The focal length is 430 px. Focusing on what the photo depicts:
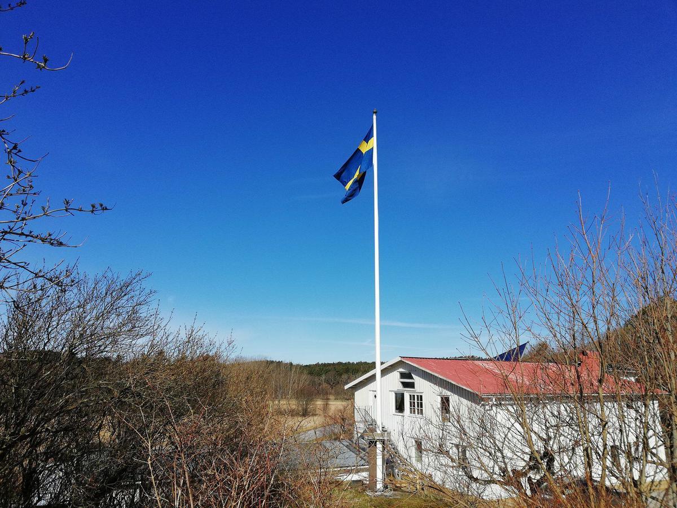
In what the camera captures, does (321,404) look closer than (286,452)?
No

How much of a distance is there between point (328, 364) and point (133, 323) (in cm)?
6306

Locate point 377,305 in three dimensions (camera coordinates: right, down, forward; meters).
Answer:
(1.35, 1.80, 15.16)

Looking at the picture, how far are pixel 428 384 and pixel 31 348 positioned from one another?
17816mm

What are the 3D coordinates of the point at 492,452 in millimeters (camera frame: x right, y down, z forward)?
(2582, 3328, 7258)

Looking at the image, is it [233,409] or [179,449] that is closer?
[179,449]

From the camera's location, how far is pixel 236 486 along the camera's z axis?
559 centimetres

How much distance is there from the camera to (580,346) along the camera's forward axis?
232 inches

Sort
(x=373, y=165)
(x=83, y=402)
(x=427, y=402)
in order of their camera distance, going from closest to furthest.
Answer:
(x=83, y=402) < (x=373, y=165) < (x=427, y=402)

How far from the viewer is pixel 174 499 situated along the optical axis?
17.4ft

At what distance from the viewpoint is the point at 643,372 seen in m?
5.15

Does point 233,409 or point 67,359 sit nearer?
point 67,359

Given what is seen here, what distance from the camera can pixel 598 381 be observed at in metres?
5.41

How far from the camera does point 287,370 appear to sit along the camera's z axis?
52.7 meters

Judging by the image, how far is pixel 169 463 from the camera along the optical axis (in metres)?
6.66

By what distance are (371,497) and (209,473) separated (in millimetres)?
12336

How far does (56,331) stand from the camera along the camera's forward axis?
1123cm

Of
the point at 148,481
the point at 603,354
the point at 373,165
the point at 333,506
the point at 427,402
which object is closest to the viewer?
the point at 603,354

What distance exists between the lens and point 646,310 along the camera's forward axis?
534 centimetres

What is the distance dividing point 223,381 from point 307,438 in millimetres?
8346

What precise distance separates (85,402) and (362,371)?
57.3 metres

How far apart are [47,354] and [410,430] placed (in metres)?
16.4

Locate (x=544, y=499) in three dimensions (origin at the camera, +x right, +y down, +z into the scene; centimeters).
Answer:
(258, 308, 543)
